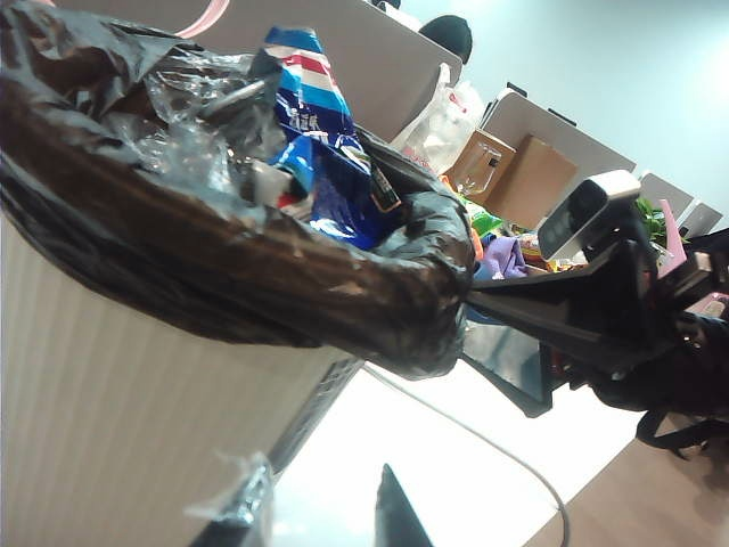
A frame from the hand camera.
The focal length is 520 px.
Question: How far is the can wall at (104, 399) from the surface at (650, 127)? Tell me briefly.
Answer: About 501.1 centimeters.

Question: Who's closer to the camera, the can wall at (104, 399) or the surface at (57, 122)? Answer in a sentence.
Answer: The surface at (57, 122) is in front.

Question: Say whether the surface at (665, 482) sits closer to the lens than the surface at (681, 81) does.
Answer: yep

Question: What depth would a depth sensor at the camera report for the surface at (650, 127)? Answer in a sentence.
Answer: It's roughly 438.8 centimeters from the lens.

Question: Estimate the distance between the camera and the surface at (104, 163). Answer in a sentence.
Answer: That's 15.6 centimeters.

Question: Estimate the camera's range to the surface at (496, 481). Answer in a sentence.
Answer: The depth is 55.4 centimeters.

